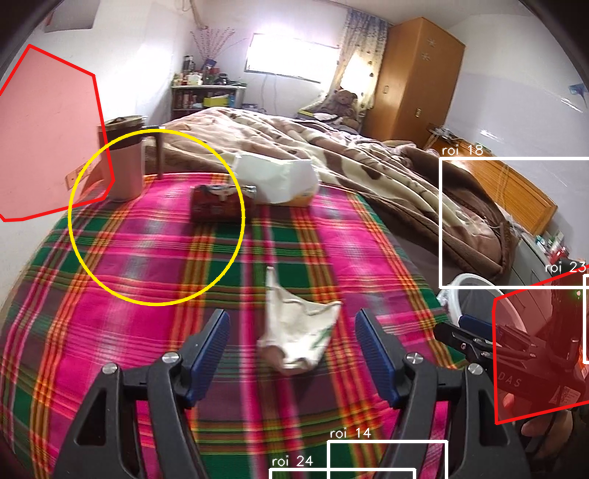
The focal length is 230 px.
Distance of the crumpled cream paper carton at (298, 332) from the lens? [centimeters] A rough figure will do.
18
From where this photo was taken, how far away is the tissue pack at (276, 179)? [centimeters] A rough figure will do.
33
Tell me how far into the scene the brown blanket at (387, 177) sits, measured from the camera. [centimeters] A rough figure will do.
70
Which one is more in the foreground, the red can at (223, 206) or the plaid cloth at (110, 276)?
plaid cloth
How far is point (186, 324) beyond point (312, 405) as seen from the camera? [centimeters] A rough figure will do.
3
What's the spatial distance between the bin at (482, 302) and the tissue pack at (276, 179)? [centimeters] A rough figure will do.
47
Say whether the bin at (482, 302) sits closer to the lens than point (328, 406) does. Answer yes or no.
no
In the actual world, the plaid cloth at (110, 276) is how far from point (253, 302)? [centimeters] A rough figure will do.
16
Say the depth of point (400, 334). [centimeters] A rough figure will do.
21
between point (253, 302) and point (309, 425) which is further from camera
point (253, 302)
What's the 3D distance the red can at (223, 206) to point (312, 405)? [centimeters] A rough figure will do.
24
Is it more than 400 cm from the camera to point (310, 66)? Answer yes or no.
no
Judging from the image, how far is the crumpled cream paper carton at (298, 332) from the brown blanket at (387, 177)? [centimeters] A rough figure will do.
69
